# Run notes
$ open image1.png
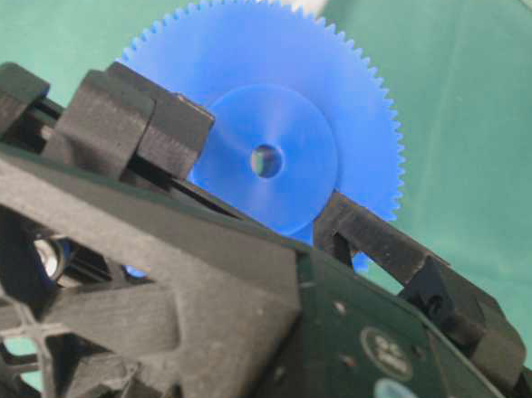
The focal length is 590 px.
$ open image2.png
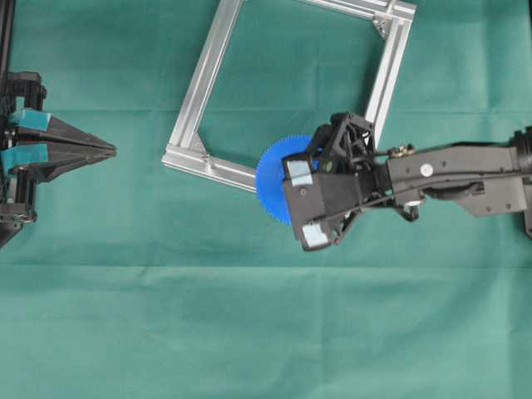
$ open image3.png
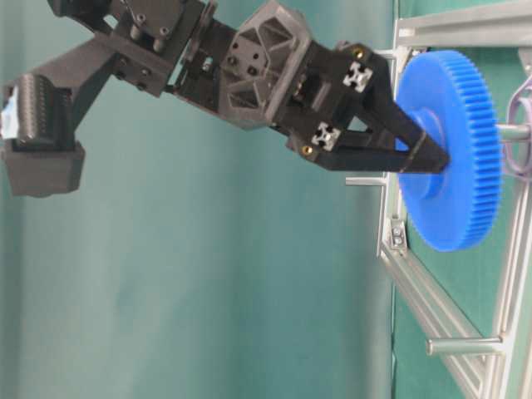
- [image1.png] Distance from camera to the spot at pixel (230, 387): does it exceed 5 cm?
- Yes.
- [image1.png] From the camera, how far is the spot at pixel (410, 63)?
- Looks like 29.4 cm.
